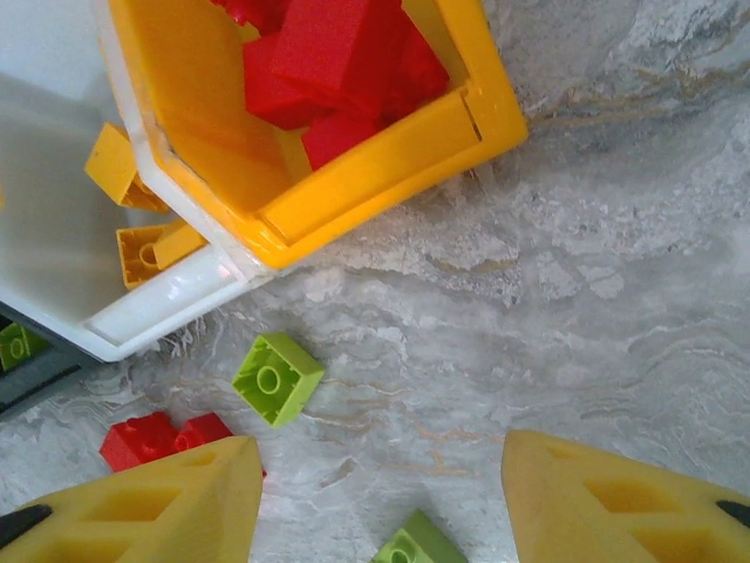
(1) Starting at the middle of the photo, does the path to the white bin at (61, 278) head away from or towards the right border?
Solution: away from
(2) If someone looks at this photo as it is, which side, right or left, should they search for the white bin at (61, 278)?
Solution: left
